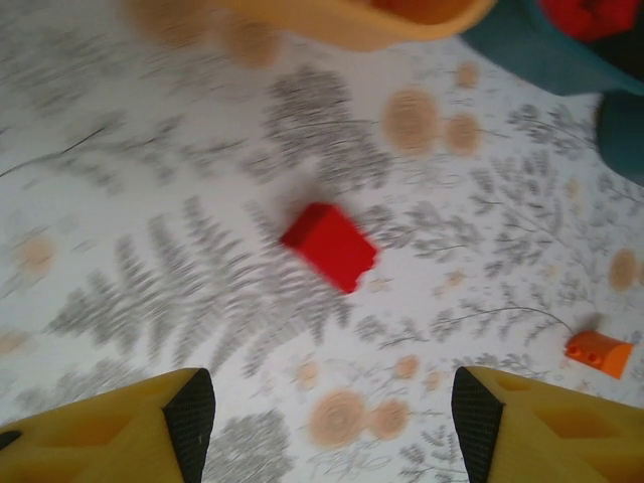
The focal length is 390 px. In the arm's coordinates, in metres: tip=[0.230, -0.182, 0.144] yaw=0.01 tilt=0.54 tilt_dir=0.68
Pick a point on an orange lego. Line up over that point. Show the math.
Orange lego: at (607, 354)
Going straight down, the gripper lands at: (227, 279)
Error right in the picture ≈ 0.285 m
Error up in the picture ≈ -0.086 m
Picture right, in the arm's axes = (cos(yaw), sin(yaw)) = (cos(0.01), sin(0.01)) = (1.000, 0.010)
Picture up, in the arm's axes = (-sin(yaw), cos(yaw)) = (-0.010, 1.000)
Move = error right × picture right + error up × picture up = 0.285 × (1.000, 0.010) + (-0.086) × (-0.010, 1.000) = (0.286, -0.083) m
Goal = tip + move = (0.230, -0.182) + (0.286, -0.083) = (0.516, -0.265) m
Length of the move = √(0.286² + (-0.083)²) = 0.298 m
Lined up before moving (within 0.02 m)? 0.298 ≥ 0.02, so no
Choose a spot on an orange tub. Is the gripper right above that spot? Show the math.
Orange tub: at (358, 25)
Going straight down, the gripper lands at: (227, 279)
Error right in the picture ≈ 0.048 m
Error up in the picture ≈ 0.115 m
Picture right, in the arm's axes = (cos(yaw), sin(yaw)) = (cos(0.01), sin(0.01)) = (1.000, 0.010)
Picture up, in the arm's axes = (-sin(yaw), cos(yaw)) = (-0.010, 1.000)
Move = error right × picture right + error up × picture up = 0.048 × (1.000, 0.010) + 0.115 × (-0.010, 1.000) = (0.047, 0.115) m
Goal = tip + move = (0.230, -0.182) + (0.047, 0.115) = (0.277, -0.067) m
Length of the move = √(0.047² + 0.115²) = 0.124 m
Lined up (within 0.02 m)? 0.124 ≥ 0.02, so no
